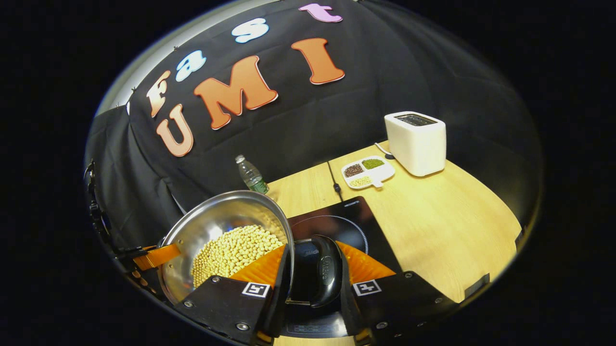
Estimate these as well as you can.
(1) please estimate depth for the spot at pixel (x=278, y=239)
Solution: About 0.193 m.
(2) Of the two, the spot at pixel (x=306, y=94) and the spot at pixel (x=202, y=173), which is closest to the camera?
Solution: The spot at pixel (x=306, y=94).
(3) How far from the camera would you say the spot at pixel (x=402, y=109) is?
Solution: About 0.584 m.
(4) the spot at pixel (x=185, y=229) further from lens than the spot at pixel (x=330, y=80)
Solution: No.
